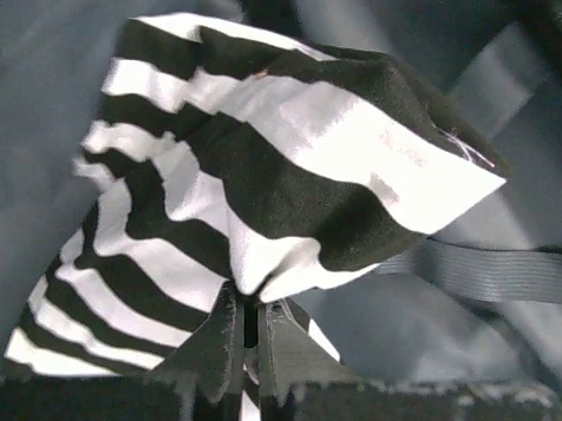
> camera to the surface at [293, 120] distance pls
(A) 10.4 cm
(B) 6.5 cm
(A) 10.4 cm
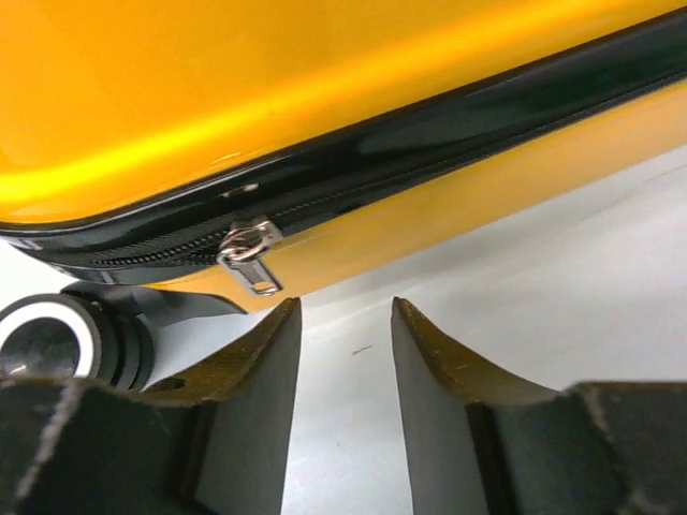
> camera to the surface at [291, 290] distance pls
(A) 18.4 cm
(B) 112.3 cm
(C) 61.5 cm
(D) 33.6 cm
(A) 18.4 cm
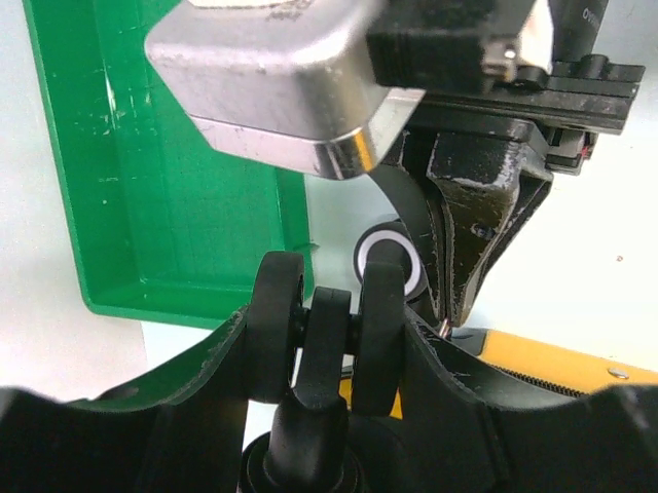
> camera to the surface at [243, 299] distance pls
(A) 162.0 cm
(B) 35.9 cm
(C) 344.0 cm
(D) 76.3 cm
(B) 35.9 cm
